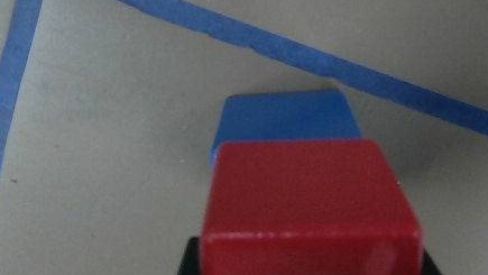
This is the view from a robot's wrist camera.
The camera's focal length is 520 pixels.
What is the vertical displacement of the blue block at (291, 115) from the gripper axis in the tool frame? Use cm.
Up 4.0 cm.

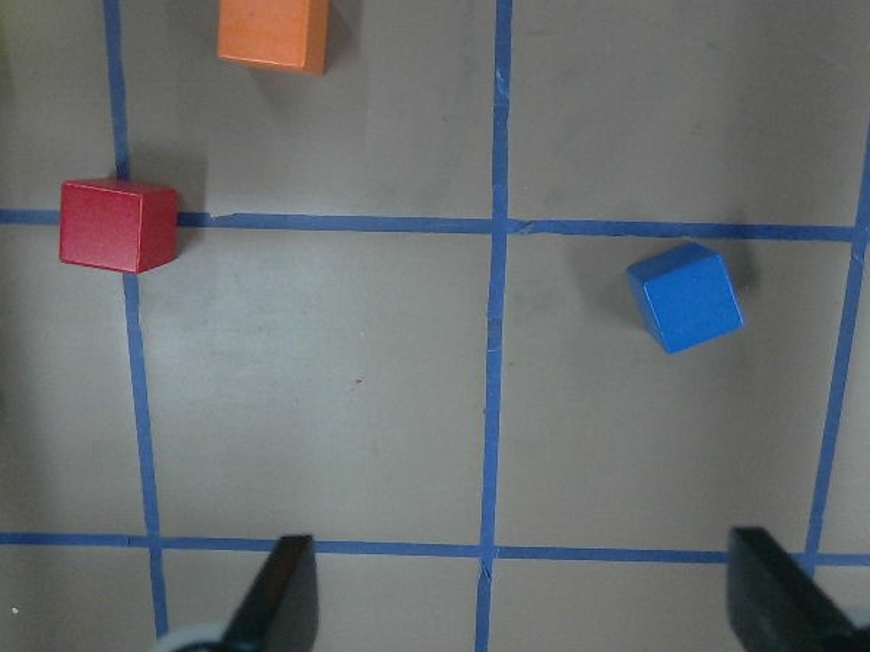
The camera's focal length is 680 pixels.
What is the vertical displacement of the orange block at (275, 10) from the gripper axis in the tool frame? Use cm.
Up 19.3 cm.

